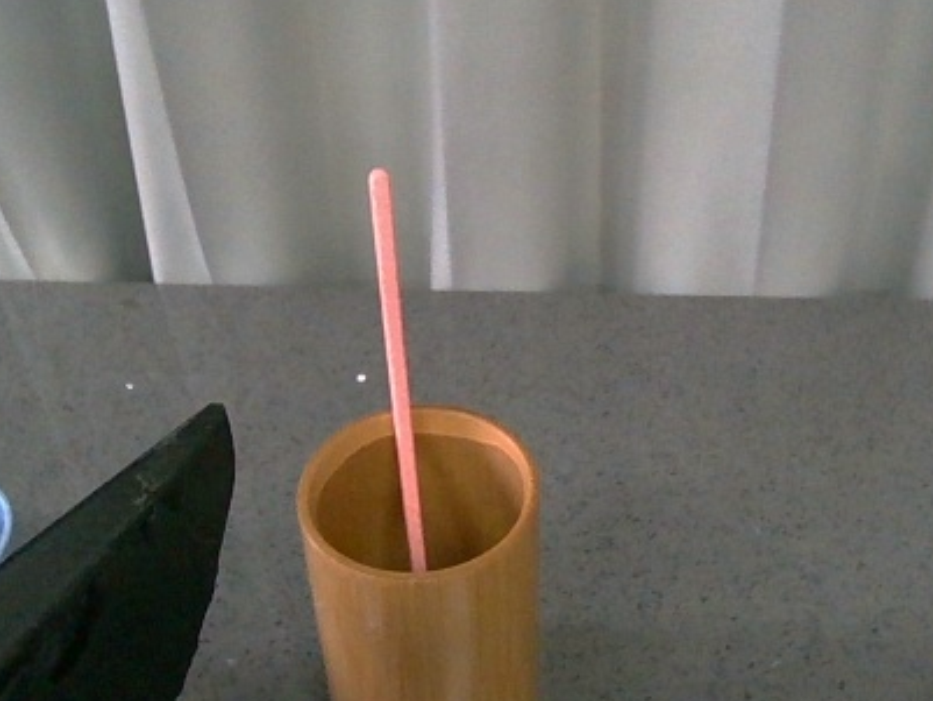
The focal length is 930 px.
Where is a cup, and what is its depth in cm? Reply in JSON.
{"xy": [431, 653], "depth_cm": 29.5}
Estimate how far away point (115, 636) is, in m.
0.075
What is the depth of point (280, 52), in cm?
58.5
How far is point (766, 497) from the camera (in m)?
0.476
